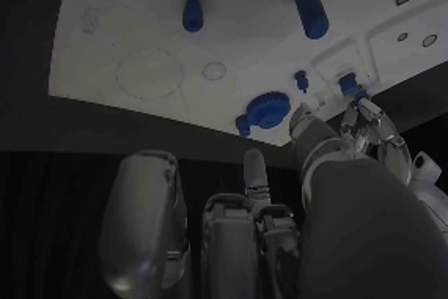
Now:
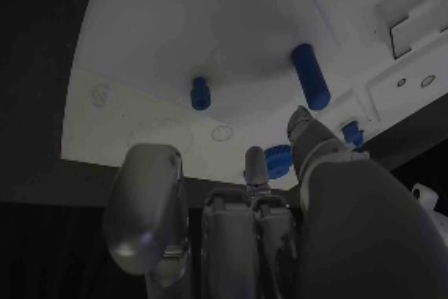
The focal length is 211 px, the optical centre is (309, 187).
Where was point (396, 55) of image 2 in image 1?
[399, 1]
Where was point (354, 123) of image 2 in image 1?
[352, 75]
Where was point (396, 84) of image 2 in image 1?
[397, 38]
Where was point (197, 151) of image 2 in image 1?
[187, 91]
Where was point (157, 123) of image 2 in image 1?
[148, 54]
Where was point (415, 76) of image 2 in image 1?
[417, 32]
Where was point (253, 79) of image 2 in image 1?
[250, 6]
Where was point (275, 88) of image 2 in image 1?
[272, 20]
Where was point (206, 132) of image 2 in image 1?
[198, 68]
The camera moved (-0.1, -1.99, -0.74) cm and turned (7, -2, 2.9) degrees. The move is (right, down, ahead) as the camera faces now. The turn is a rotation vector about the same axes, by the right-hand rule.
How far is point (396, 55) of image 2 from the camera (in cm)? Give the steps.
Match in image 1: (399, 1)
Lens distortion: too large to triangulate
Depth by eye ≈ 16.5 cm
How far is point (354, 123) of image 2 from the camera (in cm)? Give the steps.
Match in image 1: (352, 75)
Lens distortion: too large to triangulate
Depth by eye ≈ 27.9 cm
